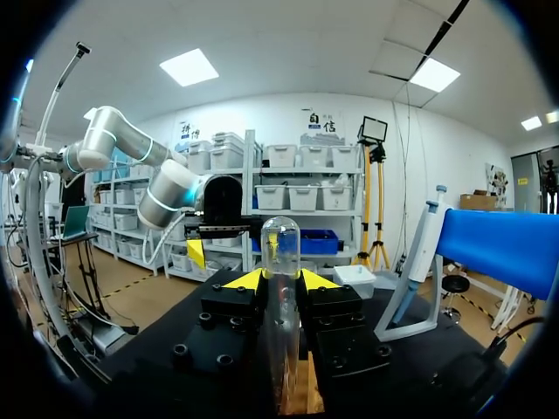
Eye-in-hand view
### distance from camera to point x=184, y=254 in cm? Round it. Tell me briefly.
Close to 203 cm.

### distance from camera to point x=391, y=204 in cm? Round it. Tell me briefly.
Close to 216 cm.

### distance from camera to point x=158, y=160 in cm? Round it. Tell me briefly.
Close to 58 cm.

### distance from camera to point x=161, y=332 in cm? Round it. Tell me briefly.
Close to 25 cm.

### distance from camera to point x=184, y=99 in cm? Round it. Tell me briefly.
Close to 228 cm.

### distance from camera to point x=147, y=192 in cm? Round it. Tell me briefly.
Close to 36 cm.

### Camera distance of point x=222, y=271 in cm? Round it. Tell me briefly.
About 67 cm from the camera.

